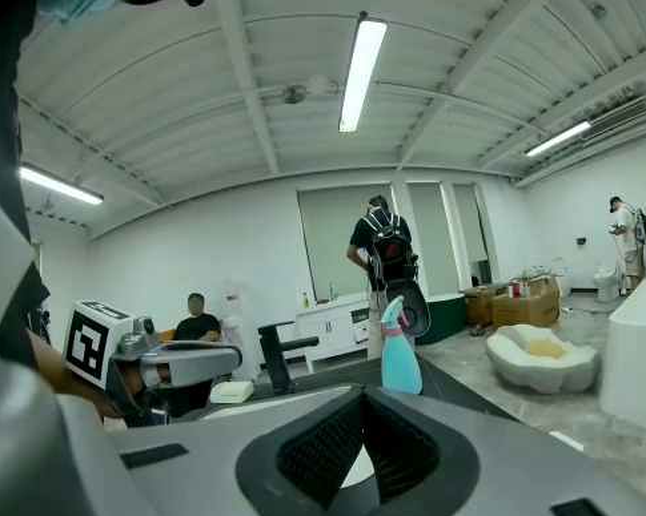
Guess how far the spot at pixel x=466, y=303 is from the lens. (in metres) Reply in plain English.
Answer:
About 2.40 metres from the camera.
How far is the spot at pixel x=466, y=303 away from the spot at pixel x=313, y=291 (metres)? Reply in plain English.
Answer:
About 2.27 metres apart.
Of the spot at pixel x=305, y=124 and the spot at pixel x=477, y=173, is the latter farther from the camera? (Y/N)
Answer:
Y
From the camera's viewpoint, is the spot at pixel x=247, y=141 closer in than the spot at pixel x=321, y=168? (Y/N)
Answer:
Y
